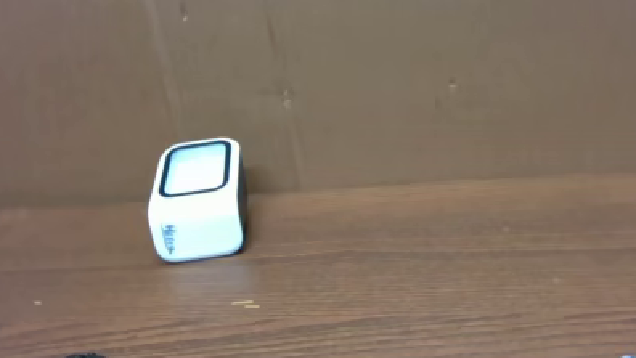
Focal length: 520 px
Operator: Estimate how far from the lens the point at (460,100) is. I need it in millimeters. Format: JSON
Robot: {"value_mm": 586}
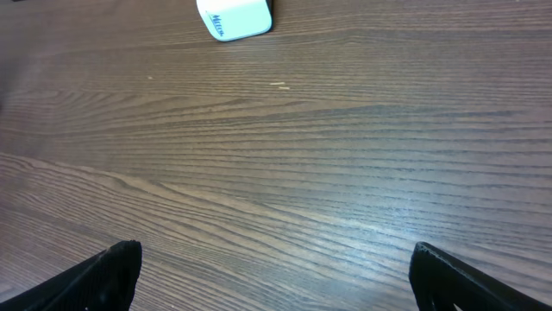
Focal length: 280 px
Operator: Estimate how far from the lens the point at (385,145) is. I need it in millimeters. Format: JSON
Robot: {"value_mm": 268}
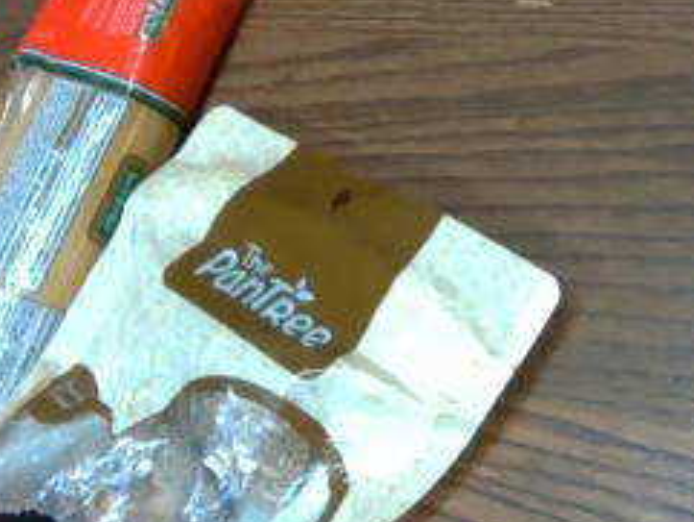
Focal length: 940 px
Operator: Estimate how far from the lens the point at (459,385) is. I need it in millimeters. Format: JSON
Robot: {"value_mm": 262}
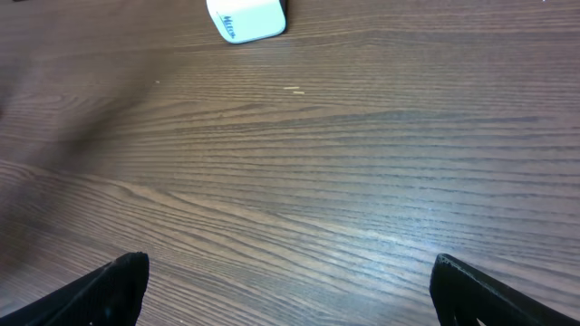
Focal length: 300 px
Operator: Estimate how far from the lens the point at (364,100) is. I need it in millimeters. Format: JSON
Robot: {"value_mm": 302}
